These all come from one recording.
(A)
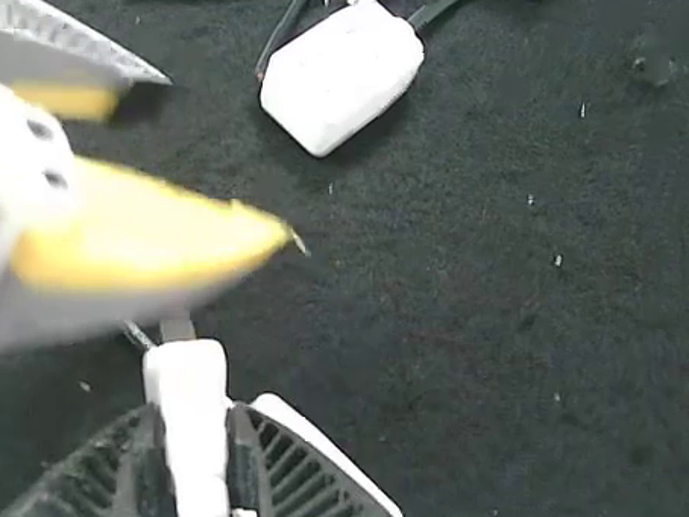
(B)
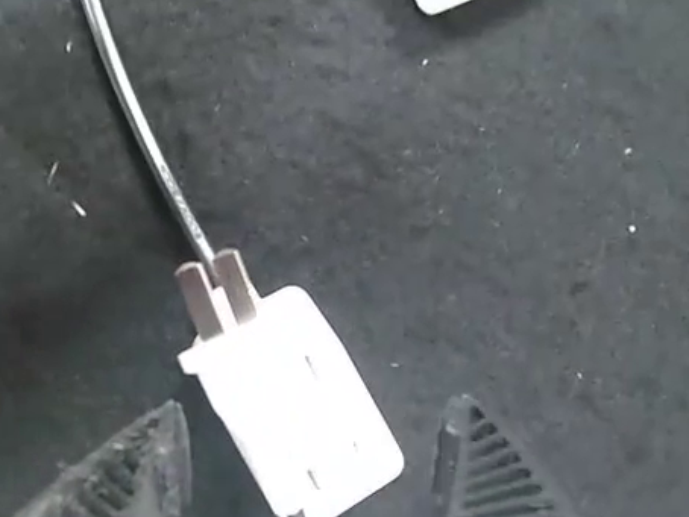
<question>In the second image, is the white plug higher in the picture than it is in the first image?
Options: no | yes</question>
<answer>no</answer>
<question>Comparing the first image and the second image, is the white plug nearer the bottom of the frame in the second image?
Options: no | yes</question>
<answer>yes</answer>
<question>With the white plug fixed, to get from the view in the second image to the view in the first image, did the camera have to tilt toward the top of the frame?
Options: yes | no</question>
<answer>no</answer>
